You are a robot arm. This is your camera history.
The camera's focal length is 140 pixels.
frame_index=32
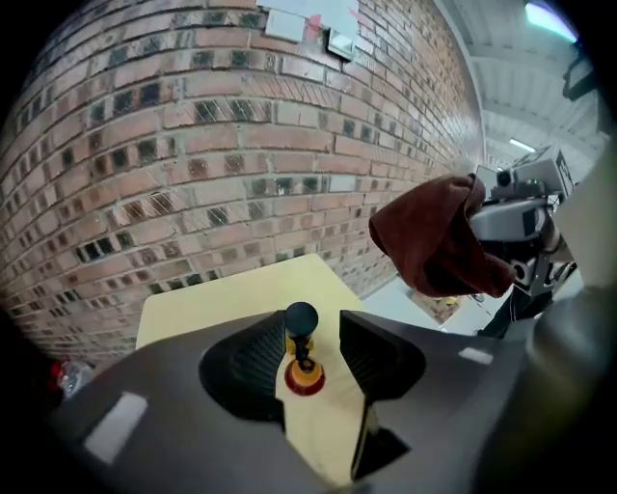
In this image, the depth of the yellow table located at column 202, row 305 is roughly 316 mm.
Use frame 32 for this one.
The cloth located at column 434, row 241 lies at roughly 87 mm from the camera.
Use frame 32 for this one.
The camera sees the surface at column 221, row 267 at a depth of 392 mm.
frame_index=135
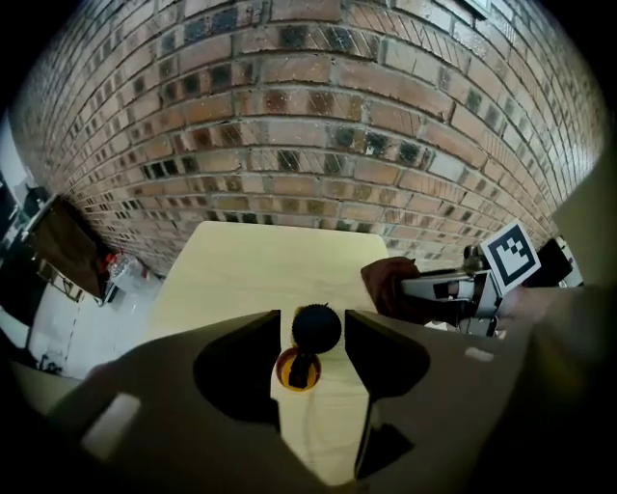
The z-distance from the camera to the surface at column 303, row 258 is 365 mm.
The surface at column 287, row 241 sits 399 mm from the camera.
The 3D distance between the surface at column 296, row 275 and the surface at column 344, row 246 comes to 160 mm.
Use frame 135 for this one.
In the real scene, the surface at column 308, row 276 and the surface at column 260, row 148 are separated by 304 mm, point to point.
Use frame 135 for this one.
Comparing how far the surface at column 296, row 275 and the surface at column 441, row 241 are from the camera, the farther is the surface at column 441, row 241.
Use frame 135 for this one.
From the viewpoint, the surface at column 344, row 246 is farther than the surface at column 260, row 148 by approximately 137 mm.
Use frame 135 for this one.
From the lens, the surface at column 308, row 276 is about 335 mm away.
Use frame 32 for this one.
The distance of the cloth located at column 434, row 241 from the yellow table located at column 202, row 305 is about 470 mm.
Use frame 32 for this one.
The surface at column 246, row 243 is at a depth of 398 mm.
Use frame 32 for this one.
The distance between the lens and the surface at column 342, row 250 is 657 mm.
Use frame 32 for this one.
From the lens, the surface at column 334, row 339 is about 285 mm away.
